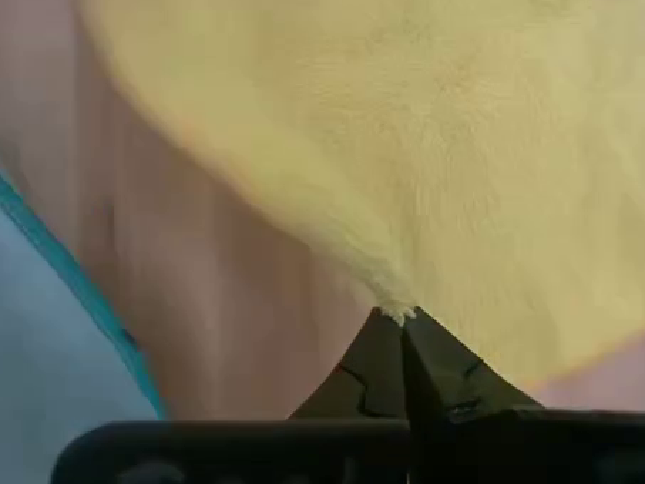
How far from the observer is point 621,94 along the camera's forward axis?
0.21 meters

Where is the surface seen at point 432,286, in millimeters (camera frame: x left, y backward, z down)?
(-43, -180, 18)

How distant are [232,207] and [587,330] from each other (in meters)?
0.15

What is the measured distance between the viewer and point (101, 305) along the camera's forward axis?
0.15 meters

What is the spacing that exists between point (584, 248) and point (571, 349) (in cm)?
4.3

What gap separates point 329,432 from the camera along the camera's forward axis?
0.04 metres

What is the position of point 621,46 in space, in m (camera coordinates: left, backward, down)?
(-0.141, -0.211, -0.092)

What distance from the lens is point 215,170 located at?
17.1 cm

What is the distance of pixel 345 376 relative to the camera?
0.231 feet

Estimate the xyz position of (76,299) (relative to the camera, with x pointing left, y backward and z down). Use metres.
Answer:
(0.076, -0.146, 0.018)

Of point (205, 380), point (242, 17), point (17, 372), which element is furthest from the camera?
point (242, 17)

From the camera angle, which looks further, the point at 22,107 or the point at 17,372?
the point at 22,107

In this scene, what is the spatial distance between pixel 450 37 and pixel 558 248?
0.10m

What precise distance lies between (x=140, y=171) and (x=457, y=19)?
0.15 metres

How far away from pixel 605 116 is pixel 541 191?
5.1 cm

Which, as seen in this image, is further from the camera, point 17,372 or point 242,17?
point 242,17

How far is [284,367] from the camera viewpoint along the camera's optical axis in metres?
0.16

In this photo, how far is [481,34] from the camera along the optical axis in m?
0.20

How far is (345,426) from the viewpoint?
0.04 metres

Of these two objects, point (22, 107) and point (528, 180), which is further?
point (528, 180)

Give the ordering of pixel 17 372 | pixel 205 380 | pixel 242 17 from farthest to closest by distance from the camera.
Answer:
pixel 242 17, pixel 205 380, pixel 17 372

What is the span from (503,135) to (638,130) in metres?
0.07

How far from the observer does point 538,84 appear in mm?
200
